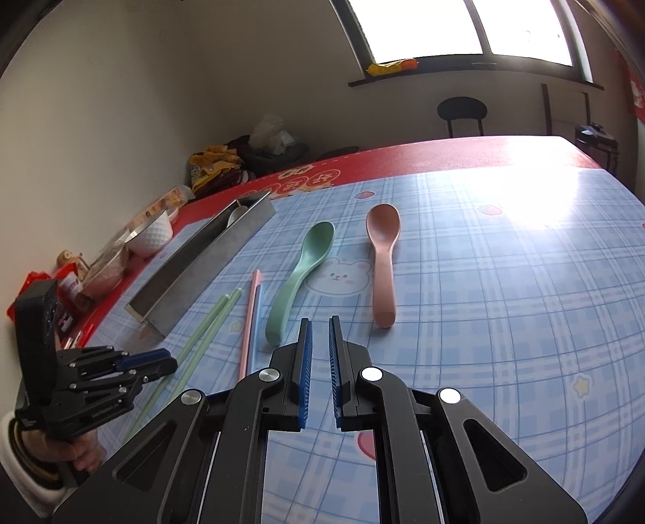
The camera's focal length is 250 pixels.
Prompt: How far into the scene is point x=257, y=190, counting from the camera? Roughly is fine.
Response: 58 cm

Prompt: Which one is more in the foreground, point x=508, y=209 or point x=339, y=109?
Response: point x=508, y=209

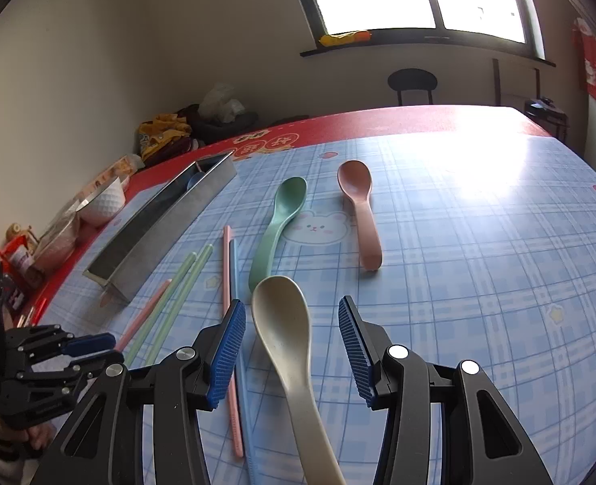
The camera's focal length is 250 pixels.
Prompt: How far into the scene is point x=172, y=230, counting from the camera? Roughly is fine.
Response: 28 cm

Prompt: Which one is more in the foreground, point x=234, y=430 or point x=320, y=160?
Response: point x=234, y=430

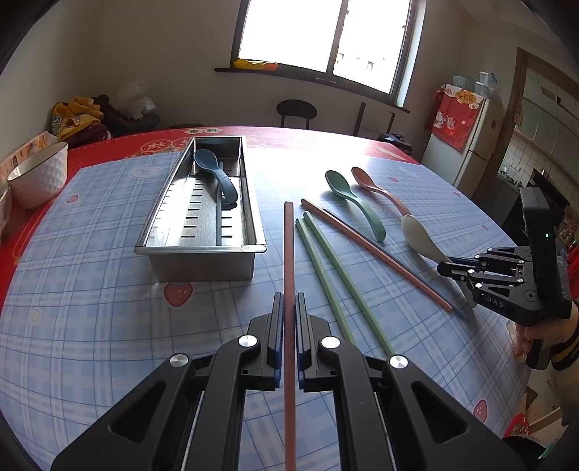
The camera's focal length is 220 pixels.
Prompt: How far into the scene is point x=408, y=248, counting from the camera? Roughly is fine.
Response: 25 cm

Prompt: Which one is more in the foreground, point x=222, y=233 or point x=229, y=64?
Response: point x=222, y=233

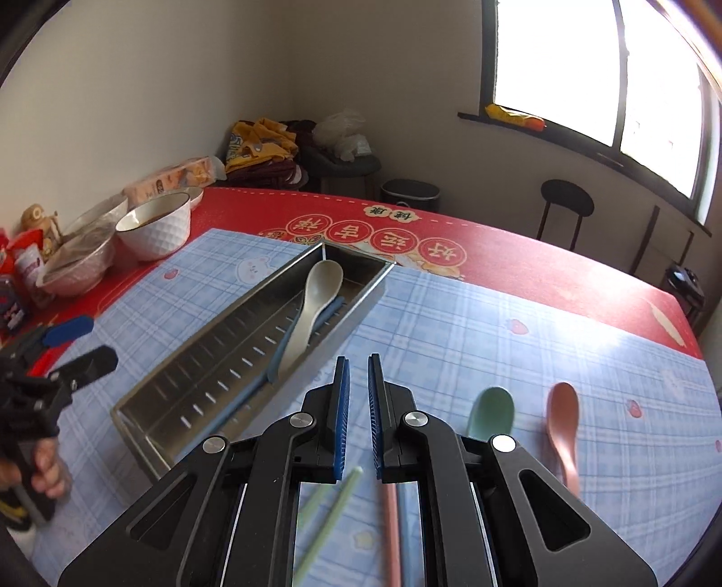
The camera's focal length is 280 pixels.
Prompt: How far into the scene is point x=568, y=327, counting from the camera? Roughly is fine.
Response: 26 cm

Prompt: Which one is more in the foreground, point x=303, y=67 or point x=420, y=311?
Response: point x=420, y=311

